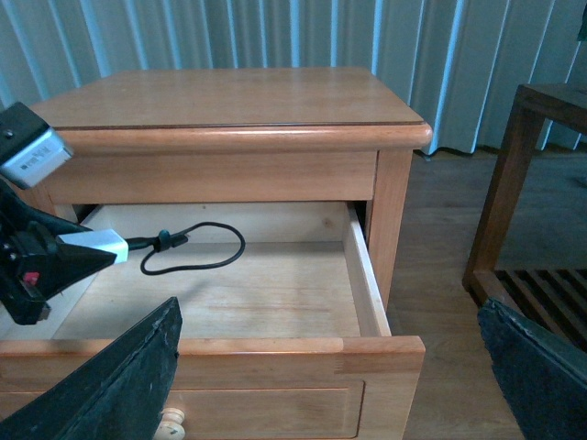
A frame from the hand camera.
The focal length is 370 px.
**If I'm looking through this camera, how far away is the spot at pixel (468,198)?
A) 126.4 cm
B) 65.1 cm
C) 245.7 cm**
A)

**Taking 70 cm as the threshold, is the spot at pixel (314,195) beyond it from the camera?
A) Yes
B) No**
B)

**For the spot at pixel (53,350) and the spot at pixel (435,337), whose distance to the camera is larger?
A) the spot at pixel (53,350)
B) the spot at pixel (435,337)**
B)

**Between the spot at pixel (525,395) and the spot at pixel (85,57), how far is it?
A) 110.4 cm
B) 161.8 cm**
B)

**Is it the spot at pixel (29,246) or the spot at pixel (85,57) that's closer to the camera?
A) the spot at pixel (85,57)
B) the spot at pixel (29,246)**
B)

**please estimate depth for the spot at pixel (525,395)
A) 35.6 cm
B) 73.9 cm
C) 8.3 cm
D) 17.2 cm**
C)

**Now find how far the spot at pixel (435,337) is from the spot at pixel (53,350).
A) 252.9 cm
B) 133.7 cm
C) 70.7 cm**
C)

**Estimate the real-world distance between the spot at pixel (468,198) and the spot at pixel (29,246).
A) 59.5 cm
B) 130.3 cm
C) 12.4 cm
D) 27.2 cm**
B)

